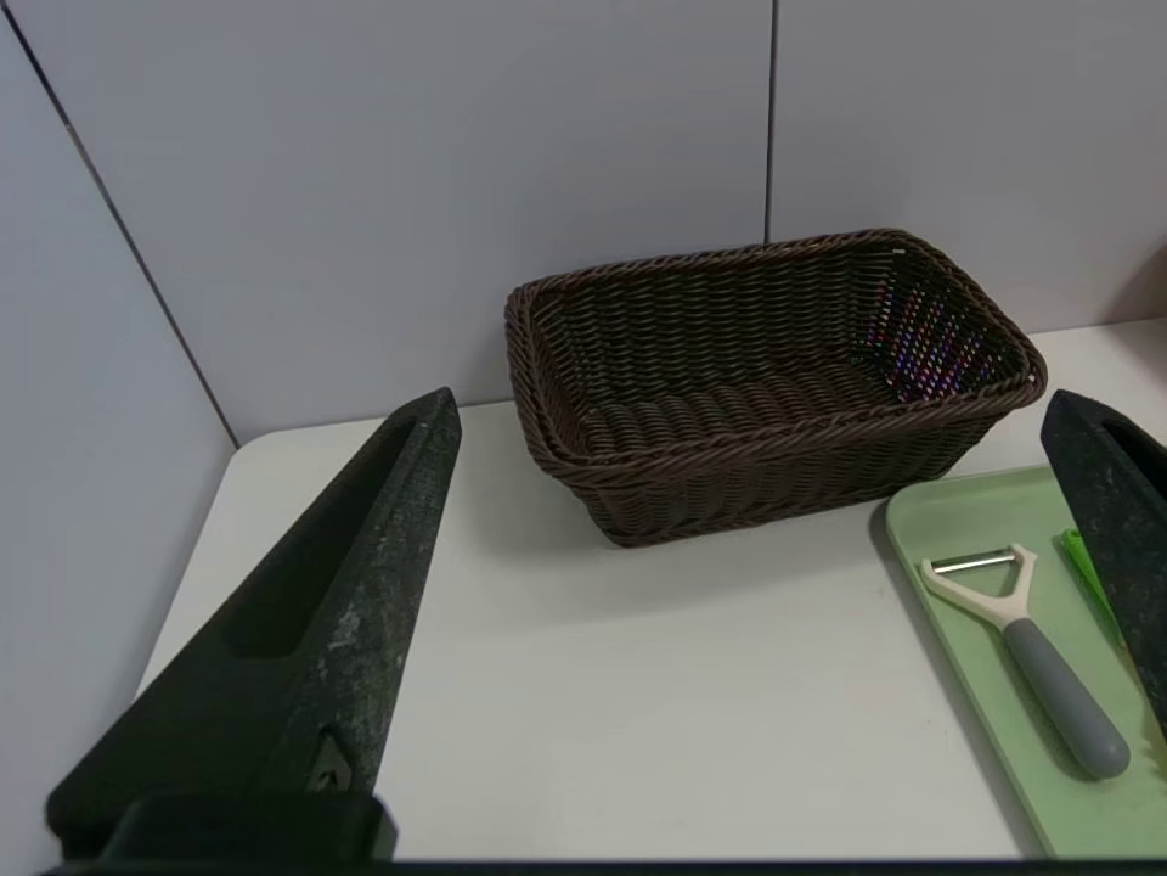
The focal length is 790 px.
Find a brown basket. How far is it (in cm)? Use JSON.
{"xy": [755, 381], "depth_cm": 59.0}
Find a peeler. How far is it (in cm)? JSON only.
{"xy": [1091, 734], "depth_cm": 35.5}
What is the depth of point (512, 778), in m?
0.374
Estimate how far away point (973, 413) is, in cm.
42.1
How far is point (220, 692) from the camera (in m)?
0.068
